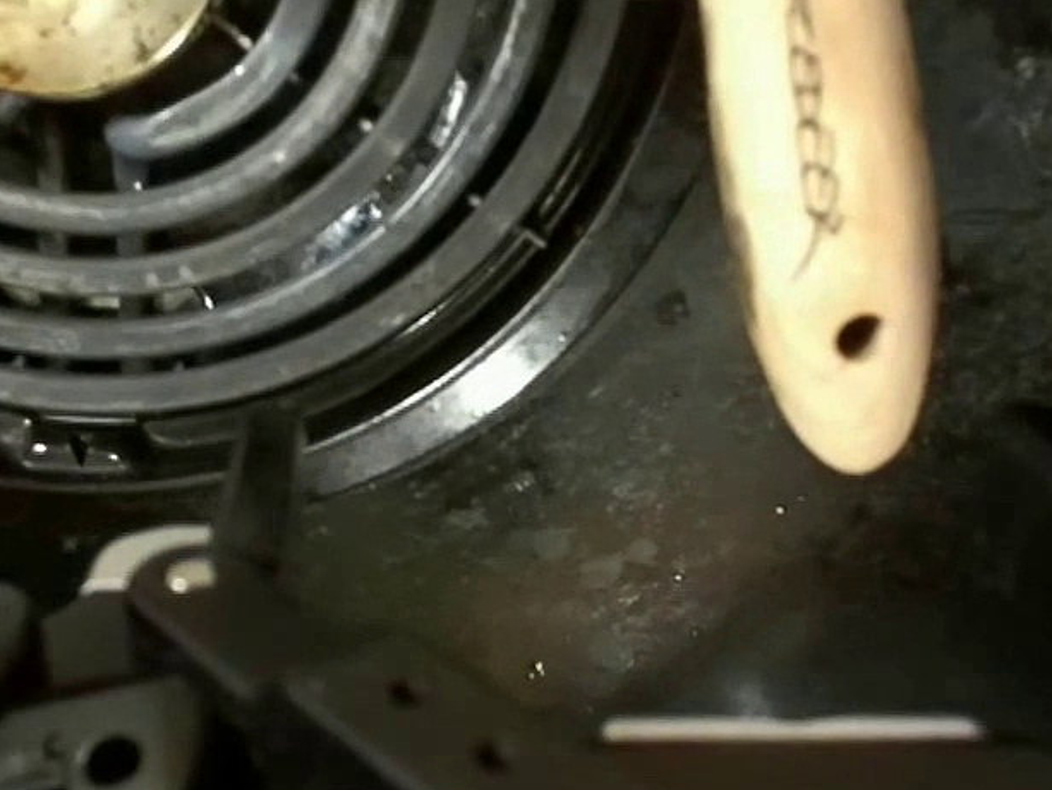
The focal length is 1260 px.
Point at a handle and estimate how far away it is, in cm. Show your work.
Location: (802, 9)
Edges: (713, 100), (912, 69)
Span in pixels = sqrt((912 - 713)^2 + (100 - 69)^2) = 201 px
Real span: about 2.0 cm
Depth = focal length * real span / span in pixels = 1260 * 2.0 / 201 = 12.5 cm
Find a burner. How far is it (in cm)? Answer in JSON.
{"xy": [337, 220], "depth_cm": 21.7}
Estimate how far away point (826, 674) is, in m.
0.279
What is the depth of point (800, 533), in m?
0.263
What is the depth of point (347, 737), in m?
0.087
